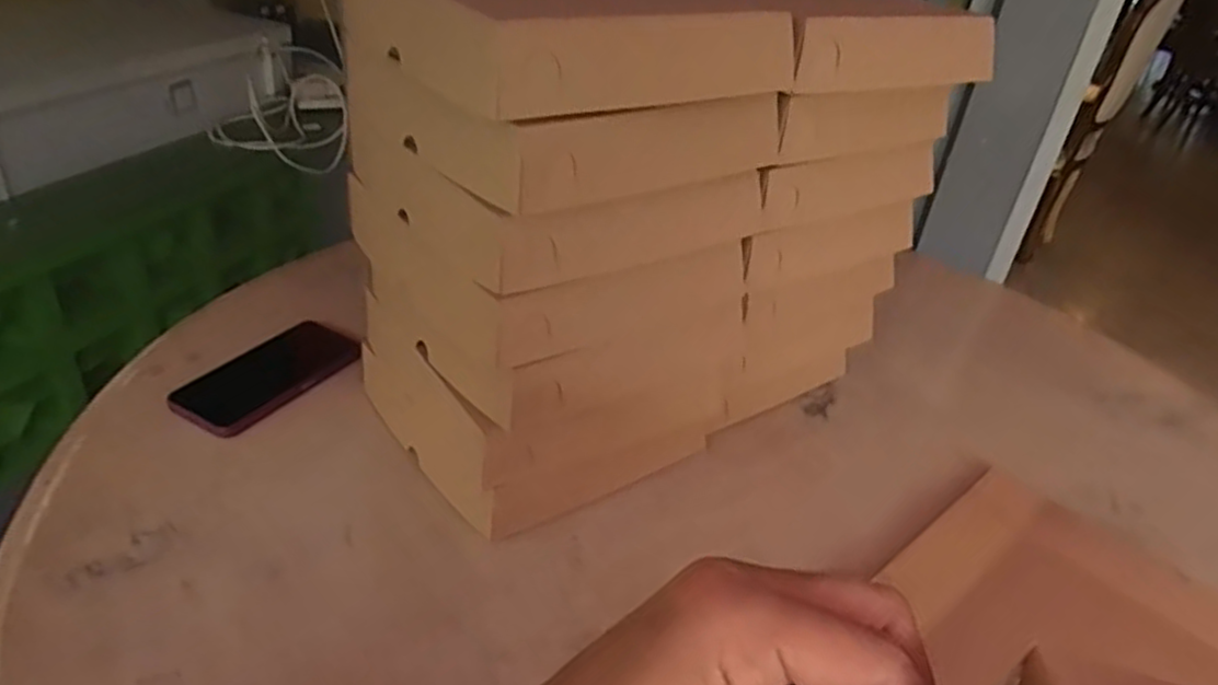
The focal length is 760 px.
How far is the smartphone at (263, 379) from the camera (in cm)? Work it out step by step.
Edges: (187, 420), (347, 335)
Actual span across the view ≈ 17.0 cm
Span in the image = sqrt((347 - 187)^2 + (420 - 335)^2) = 181 px
Distance = focal length * actual span / span in the image = 760 * 17.0 / 181 = 71.4 cm
